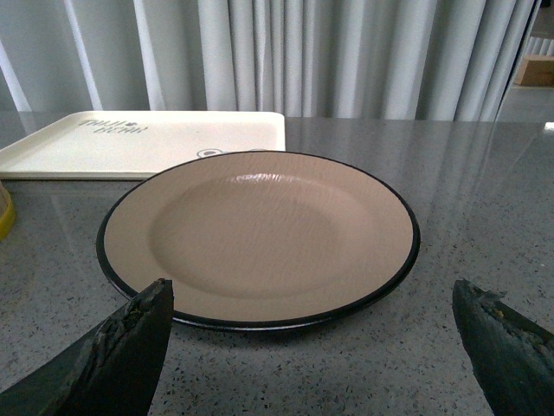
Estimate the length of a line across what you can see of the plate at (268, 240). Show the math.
Physical size: about 20.5 cm
Edges: (97, 240), (419, 240)
Size in pixels = 419 - 97 = 322 px
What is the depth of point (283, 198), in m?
0.32
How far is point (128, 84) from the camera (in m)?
0.66
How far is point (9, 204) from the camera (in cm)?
33.0
